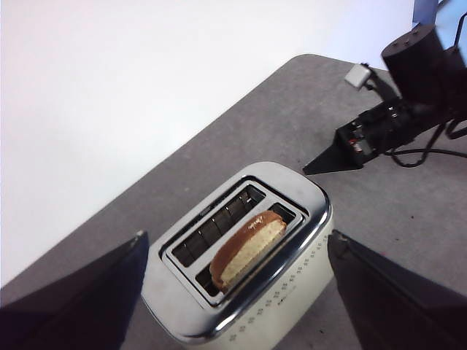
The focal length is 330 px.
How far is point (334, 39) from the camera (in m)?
1.122
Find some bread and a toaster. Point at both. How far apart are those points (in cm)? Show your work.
Bread: at (253, 240), depth ≈ 35.8 cm
Toaster: at (250, 316), depth ≈ 36.5 cm
Difference in the image plane ≈ 8.5 cm
Depth difference = 36.5 - 35.8 = 0.7 cm
Distance = √(difference in the image plane² + depth difference²) = √(8.5² + 0.7²) = 8.5 cm
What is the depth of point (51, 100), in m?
0.599
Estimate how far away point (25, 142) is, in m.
0.597
